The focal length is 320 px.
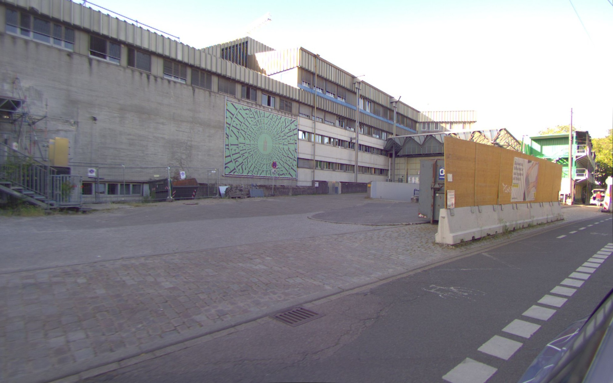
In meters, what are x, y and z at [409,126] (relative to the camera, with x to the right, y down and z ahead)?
(19.87, -10.89, 58.62)

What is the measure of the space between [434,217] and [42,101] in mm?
21546

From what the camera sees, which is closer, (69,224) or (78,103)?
(69,224)

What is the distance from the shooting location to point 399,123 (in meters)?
55.2

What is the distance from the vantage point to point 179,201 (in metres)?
18.3

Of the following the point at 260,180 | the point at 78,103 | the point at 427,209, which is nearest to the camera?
the point at 427,209

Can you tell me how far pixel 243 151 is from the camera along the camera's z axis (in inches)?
1134

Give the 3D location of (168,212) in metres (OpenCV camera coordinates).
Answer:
(-5.59, 1.00, 13.25)

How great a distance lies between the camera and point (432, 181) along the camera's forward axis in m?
13.2

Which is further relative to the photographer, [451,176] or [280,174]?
[280,174]

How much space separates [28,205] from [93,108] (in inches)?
428

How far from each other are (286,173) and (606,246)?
26.6m

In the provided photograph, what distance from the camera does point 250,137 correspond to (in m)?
29.5

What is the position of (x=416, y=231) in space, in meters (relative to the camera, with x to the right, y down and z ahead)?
(3.91, 1.43, 10.87)

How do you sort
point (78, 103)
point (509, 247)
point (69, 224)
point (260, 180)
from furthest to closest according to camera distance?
1. point (260, 180)
2. point (78, 103)
3. point (69, 224)
4. point (509, 247)

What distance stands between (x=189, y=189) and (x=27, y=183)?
8.26 m

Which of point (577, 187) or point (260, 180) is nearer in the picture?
point (260, 180)

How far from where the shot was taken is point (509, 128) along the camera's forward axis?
39685 mm

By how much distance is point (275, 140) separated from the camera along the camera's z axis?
31874 mm

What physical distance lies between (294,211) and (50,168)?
1079 centimetres

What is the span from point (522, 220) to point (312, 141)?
84.8 feet

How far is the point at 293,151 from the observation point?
34011 millimetres

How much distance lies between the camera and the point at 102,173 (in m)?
20.4
